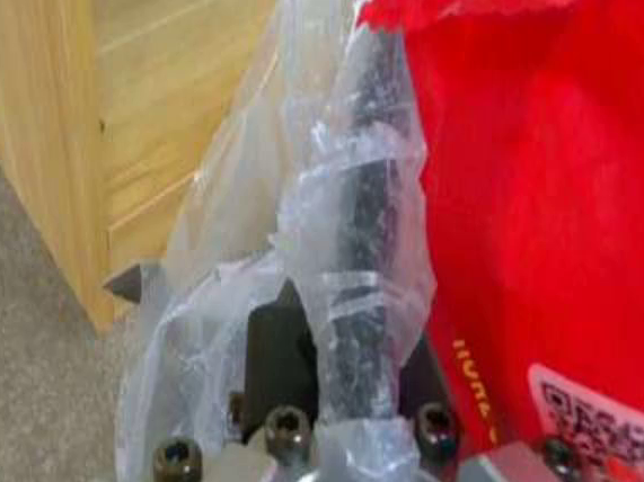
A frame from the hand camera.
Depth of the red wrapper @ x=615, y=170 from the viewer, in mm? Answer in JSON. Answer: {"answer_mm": 88}
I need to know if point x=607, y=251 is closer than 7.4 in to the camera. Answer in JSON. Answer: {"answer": true}
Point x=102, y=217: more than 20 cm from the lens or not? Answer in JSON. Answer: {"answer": true}
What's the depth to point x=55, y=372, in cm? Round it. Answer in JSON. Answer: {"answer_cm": 40}
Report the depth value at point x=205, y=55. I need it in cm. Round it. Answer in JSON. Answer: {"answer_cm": 47}
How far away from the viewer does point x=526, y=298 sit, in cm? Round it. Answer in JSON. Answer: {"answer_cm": 10}
